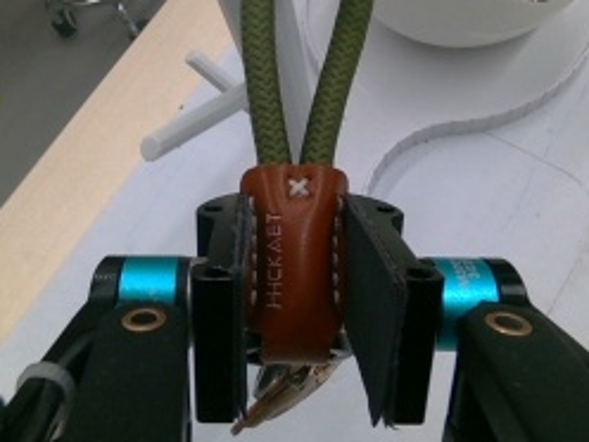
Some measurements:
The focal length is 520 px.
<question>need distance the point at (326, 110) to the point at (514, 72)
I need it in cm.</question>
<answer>23.2 centimeters</answer>
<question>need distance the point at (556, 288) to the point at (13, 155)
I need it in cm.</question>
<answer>116.2 centimeters</answer>
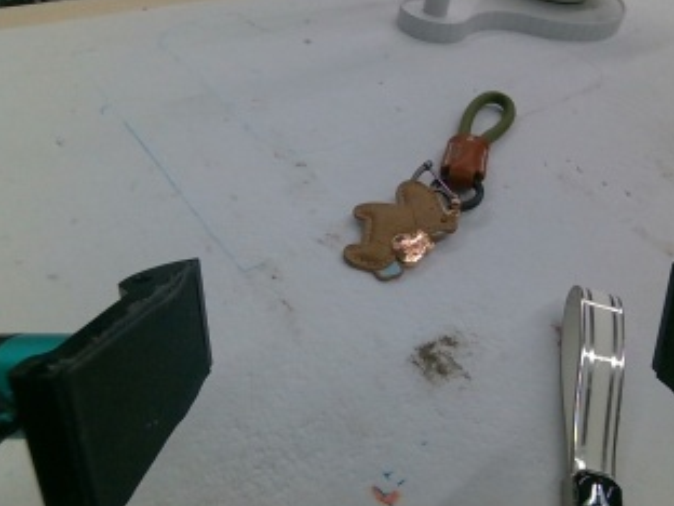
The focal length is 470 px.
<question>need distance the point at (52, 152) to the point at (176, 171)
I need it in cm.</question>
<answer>6.0 centimeters</answer>
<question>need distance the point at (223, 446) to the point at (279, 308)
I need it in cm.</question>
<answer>5.5 centimeters</answer>
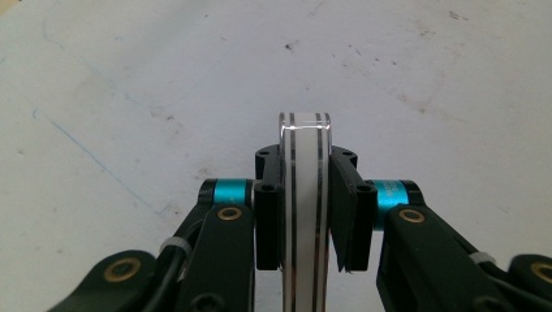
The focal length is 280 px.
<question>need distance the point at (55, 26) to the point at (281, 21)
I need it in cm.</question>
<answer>21.0 centimeters</answer>
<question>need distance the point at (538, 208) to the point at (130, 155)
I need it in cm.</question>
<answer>29.1 centimeters</answer>
